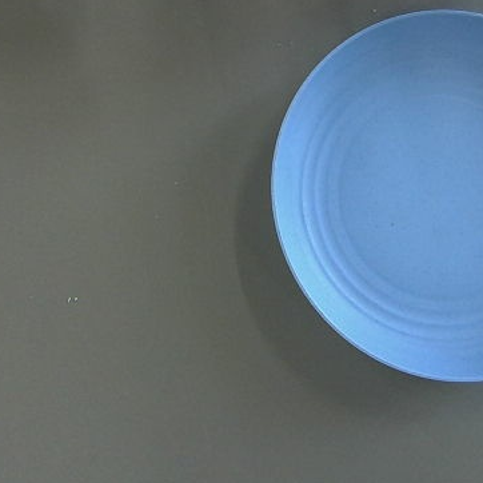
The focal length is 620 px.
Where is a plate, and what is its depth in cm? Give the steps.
Pixel: (454, 199)
Edge pixels: (453, 11), (453, 380)
Size in the image = 380 − 11 = 369 px
Actual size ≈ 22.9 cm
Distance from the camera = focal length × actual size ÷ size in the image = 620 × 22.9 ÷ 369 = 38.5 cm
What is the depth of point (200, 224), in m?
0.386
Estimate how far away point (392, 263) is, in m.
0.389
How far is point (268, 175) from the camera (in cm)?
39.5
